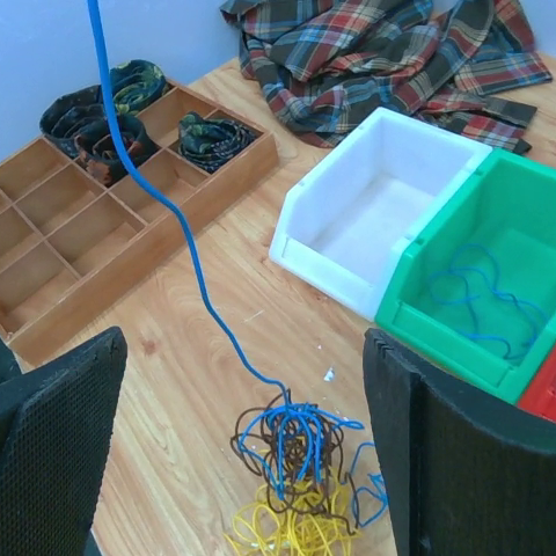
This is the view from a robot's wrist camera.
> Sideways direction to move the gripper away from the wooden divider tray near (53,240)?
right
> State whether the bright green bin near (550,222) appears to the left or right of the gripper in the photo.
right
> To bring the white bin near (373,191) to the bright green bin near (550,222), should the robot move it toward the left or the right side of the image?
right
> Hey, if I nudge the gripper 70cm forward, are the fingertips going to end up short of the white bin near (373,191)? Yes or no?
no
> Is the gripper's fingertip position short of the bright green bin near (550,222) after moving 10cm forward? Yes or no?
yes
